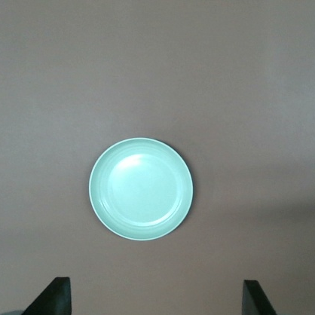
The real-world width of the mint plate at (x=141, y=188) is close to 20.2 centimeters.
Measured from the camera, the mint plate at (x=141, y=188) is 57.8 centimeters away.
